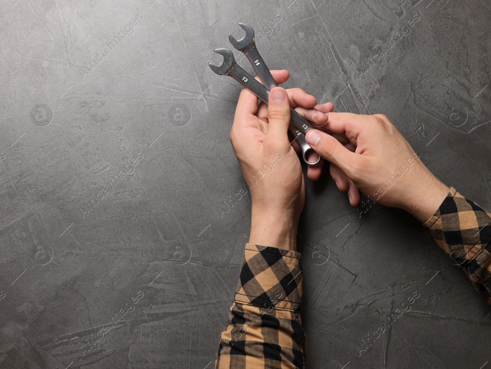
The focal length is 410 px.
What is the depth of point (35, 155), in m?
0.484
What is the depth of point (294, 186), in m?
0.437
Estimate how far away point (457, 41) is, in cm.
50.5
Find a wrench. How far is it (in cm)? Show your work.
Position in the image: (267, 80)
Opposite edges: (238, 23), (314, 164)
Apparent size = sqrt((314 - 238)^2 + (164 - 23)^2) = 160 px
Physical size ≈ 18.0 cm
Depth = focal length * physical size / apparent size = 410 * 18.0 / 160 = 46.1 cm
